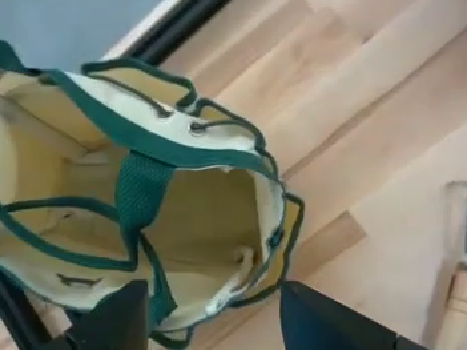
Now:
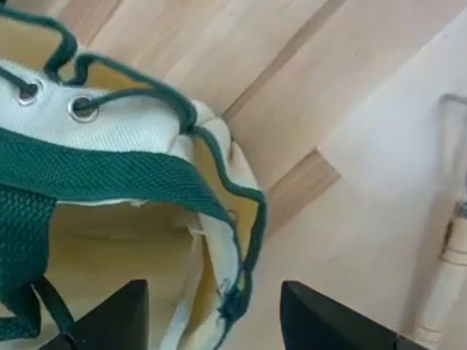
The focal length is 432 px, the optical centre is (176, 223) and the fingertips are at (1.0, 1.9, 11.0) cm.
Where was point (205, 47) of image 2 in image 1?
[271, 131]
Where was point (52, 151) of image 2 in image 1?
[175, 145]
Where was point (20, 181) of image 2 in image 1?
[155, 155]
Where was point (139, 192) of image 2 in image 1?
[228, 163]
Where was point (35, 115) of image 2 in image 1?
[167, 127]
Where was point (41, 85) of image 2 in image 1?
[173, 113]
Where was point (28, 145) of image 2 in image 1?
[161, 140]
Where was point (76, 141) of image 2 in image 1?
[189, 143]
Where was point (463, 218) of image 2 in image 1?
[463, 272]
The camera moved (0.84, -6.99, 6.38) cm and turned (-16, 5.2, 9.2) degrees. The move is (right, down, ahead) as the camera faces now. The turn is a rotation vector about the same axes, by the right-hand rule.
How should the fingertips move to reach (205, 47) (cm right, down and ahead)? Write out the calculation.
Same point in image 1: (271, 131)
Lens distortion: small
With the camera's turn undone = (271, 131) rotated by (16, -5.2, -9.2) degrees = (211, -17)
Shift in y = -17 - 47 = -64 px
Pixels from centre = -17 - 223 = -240 px
Depth = (focal length * move down - pixels from centre * move ahead) / shift = (432 * (-6.99) - (-240) * 6.38) / (-64) = (-3019.68 - (-1531.2)) / (-64) = -1488.48 / (-64) = 23.3 cm
Right of the camera = (x - centre x) * depth / focal length = (205 - 176) * 23.3 / 432 = 1.6 cm
Down from the camera = (y - centre y) * depth / focal length = (47 - 223) * 23.3 / 432 = -9.5 cm
From the fingertips = (right, down, depth) - fingertips = (1.6, -9.5, 23.3) - (1.0, 1.9, 11.0) = (0.6, -11.4, 12.3) cm
Would closing now pinch that exact spot? no
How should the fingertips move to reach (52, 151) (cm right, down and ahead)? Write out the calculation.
Same point in image 1: (175, 145)
Lens distortion: small
With the camera's turn undone = (175, 145) rotated by (16, -5.2, -9.2) degrees = (109, 14)
Shift in y = 14 - 151 = -137 px
Pixels from centre = 14 - 223 = -209 px
Depth = (focal length * move down - pixels from centre * move ahead) / shift = (432 * (-6.99) - (-209) * 6.38) / (-137) = (-3019.68 - (-1333.42)) / (-137) = -1686.26 / (-137) = 12.3 cm
Right of the camera = (x - centre x) * depth / focal length = (52 - 176) * 12.3 / 432 = -3.5 cm
Down from the camera = (y - centre y) * depth / focal length = (151 - 223) * 12.3 / 432 = -2.1 cm
From the fingertips = (right, down, depth) - fingertips = (-3.5, -2.1, 12.3) - (1.0, 1.9, 11.0) = (-4.5, -4.0, 1.3) cm
Would closing now pinch that exact spot? no
